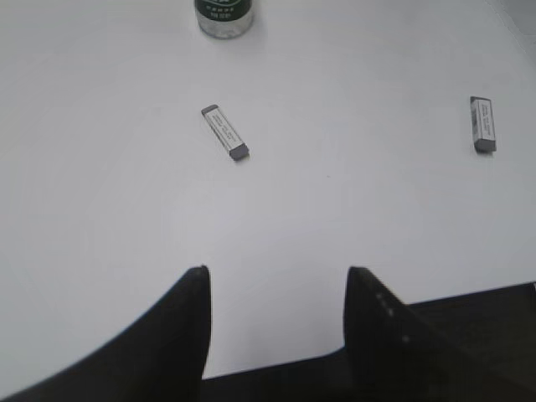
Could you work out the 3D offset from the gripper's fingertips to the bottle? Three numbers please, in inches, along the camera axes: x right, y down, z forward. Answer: -1.8, -7.6, 11.1
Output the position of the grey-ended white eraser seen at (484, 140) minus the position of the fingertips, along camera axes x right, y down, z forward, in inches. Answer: 7.6, -2.9, 10.0
